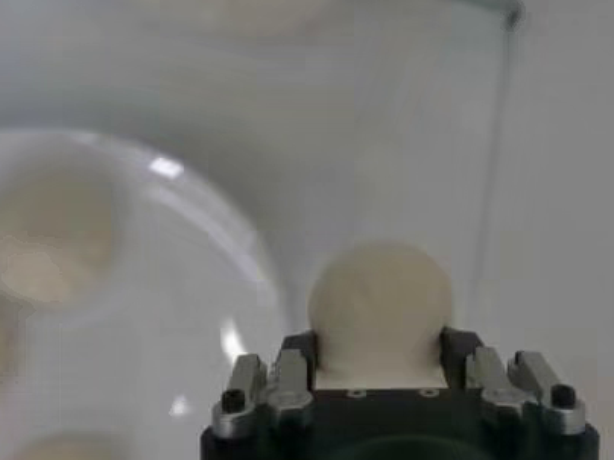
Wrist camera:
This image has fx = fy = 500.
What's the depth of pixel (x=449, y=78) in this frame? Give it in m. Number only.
0.489
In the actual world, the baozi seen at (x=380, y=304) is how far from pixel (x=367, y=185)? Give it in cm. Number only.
24.0
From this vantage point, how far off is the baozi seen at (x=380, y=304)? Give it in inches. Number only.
9.0
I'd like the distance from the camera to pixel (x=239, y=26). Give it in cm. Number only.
41.3
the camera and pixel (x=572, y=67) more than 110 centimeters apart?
No.
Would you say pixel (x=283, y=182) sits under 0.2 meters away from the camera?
No.
